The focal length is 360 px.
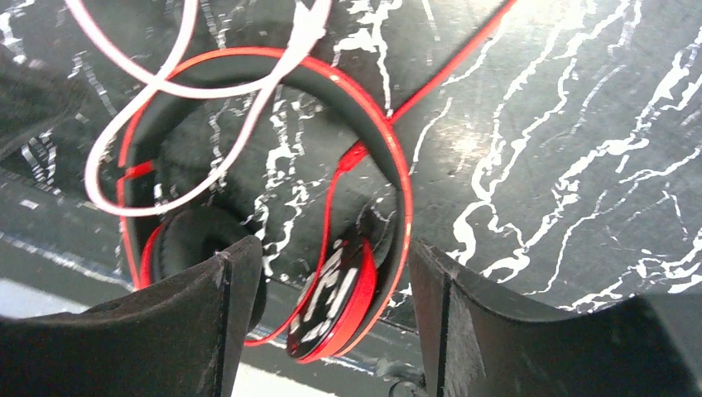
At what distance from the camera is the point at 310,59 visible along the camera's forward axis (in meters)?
0.171

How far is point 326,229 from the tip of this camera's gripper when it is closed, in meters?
0.107

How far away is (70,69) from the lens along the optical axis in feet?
0.731

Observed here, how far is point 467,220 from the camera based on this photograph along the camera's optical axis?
9.72 inches

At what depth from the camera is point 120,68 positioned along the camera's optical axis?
219mm

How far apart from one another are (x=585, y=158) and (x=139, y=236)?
0.277 m

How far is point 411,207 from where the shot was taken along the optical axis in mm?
197

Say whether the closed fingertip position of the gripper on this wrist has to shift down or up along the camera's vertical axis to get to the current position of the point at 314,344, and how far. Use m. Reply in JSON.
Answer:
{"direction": "down", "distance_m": 0.061}

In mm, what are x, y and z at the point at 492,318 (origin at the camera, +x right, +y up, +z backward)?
(26, -22, -66)

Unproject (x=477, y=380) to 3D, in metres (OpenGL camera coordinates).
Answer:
(0.026, -0.037, -0.074)

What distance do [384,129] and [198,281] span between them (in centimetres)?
11.9

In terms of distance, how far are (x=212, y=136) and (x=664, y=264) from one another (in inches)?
12.67

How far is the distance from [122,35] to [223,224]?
12.7cm

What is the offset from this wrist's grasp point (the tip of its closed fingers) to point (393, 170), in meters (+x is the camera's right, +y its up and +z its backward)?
(0.030, 0.034, -0.041)

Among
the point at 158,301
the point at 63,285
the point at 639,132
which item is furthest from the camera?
the point at 63,285

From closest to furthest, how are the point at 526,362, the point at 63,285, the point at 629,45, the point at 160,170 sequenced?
the point at 526,362 < the point at 629,45 < the point at 160,170 < the point at 63,285

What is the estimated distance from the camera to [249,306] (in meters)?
0.133

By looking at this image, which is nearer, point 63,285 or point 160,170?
point 160,170

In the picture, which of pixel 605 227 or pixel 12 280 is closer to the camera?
pixel 605 227

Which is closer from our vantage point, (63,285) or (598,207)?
(598,207)

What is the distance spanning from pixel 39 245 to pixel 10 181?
0.062 metres

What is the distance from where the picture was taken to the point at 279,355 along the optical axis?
343 millimetres

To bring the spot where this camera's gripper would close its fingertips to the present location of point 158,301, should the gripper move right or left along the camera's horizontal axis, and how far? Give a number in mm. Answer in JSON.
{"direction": "left", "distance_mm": 35}

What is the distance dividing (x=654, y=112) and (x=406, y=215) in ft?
0.496

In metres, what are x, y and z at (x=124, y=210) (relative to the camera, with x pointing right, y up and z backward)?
(-0.134, -0.005, -0.211)

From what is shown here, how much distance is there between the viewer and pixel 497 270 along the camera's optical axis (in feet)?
0.871

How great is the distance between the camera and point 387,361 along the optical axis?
33.3cm
